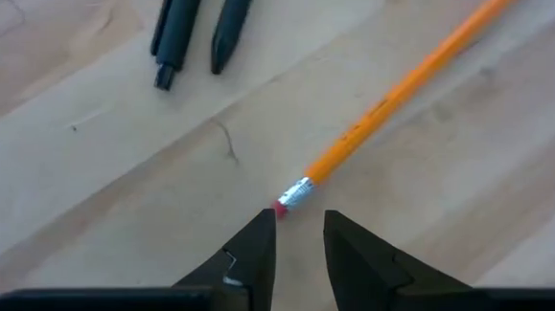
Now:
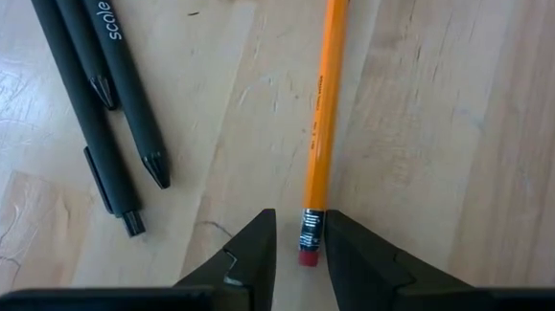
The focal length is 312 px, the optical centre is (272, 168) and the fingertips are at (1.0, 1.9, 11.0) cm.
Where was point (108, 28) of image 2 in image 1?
out of view
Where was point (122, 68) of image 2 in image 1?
out of view
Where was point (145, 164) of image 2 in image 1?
[214, 41]
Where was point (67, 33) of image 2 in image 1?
out of view
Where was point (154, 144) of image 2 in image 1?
[234, 32]
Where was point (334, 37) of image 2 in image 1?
[420, 77]
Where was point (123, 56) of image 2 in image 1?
out of view
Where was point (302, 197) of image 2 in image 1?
[306, 165]
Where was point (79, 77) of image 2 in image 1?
out of view
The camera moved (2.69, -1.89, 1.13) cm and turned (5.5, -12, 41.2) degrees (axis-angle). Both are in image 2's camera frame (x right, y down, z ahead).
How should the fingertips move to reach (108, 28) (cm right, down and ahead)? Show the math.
Match in image 1: out of view, so can't triangulate
Estimated depth ~ 12.5 cm
Right of the camera = (x - centre x) * depth / focal length = (108 - 272) * 12.5 / 312 = -6.6 cm
Down from the camera = (y - centre y) * depth / focal length = (28 - 168) * 12.5 / 312 = -5.6 cm
Offset = (right, down, depth) - fingertips = (-6.6, -5.6, 12.5) - (1.0, 1.9, 11.0) = (-7.6, -7.5, 1.5) cm
Between the fingers? no
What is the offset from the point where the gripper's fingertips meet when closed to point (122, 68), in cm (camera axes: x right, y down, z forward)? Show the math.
Match in image 1: out of view, so can't triangulate
Estimated depth ~ 12.3 cm
Right of the camera = (x - centre x) * depth / focal length = (122 - 272) * 12.3 / 312 = -5.9 cm
Down from the camera = (y - centre y) * depth / focal length = (68 - 168) * 12.3 / 312 = -3.9 cm
Offset = (right, down, depth) - fingertips = (-5.9, -3.9, 12.3) - (1.0, 1.9, 11.0) = (-6.9, -5.8, 1.3) cm
Between the fingers? no
